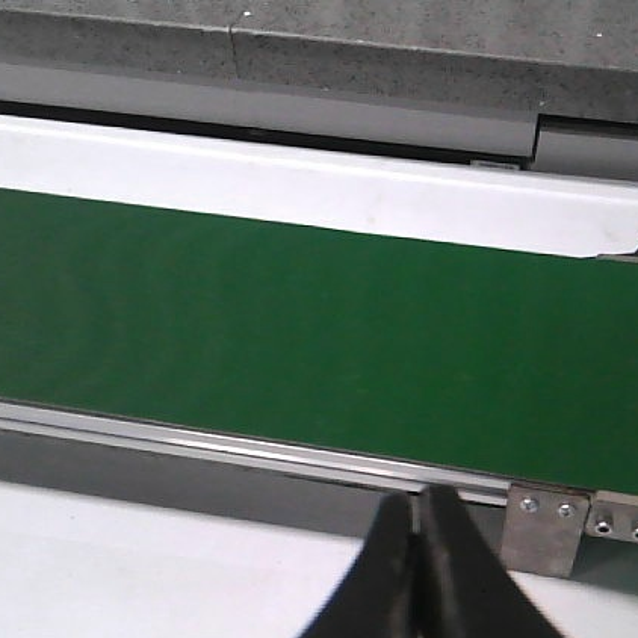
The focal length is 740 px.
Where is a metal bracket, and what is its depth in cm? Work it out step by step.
Position in the image: (543, 517)
Edges: (503, 524), (581, 535)
Size in pixels = sqrt((581 - 503)**2 + (535 - 524)**2) = 79 px
Actual size ~ 3.3 cm
Distance from the camera = focal length * actual size / size in pixels = 740 * 3.3 / 79 = 30.9 cm
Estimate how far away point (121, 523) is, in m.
0.371
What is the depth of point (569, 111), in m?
0.523
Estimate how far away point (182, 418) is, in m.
0.331
